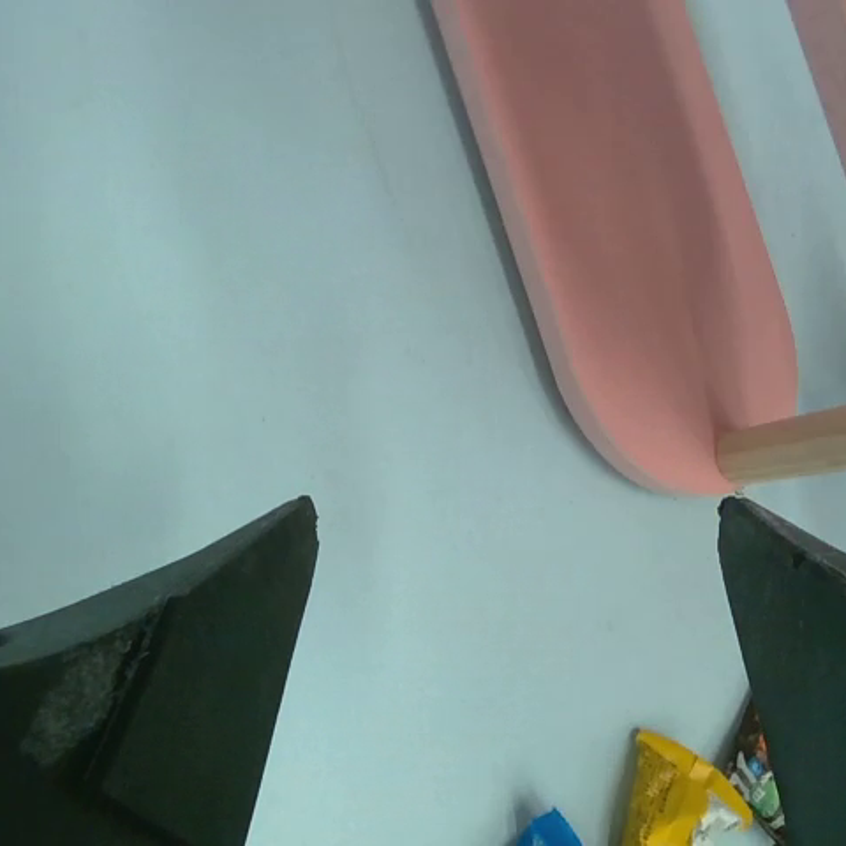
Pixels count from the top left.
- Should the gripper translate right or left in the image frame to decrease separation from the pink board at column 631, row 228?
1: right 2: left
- 1
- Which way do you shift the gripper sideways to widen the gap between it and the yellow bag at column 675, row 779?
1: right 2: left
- 2
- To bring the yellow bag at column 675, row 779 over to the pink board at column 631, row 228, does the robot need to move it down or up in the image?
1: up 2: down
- 1
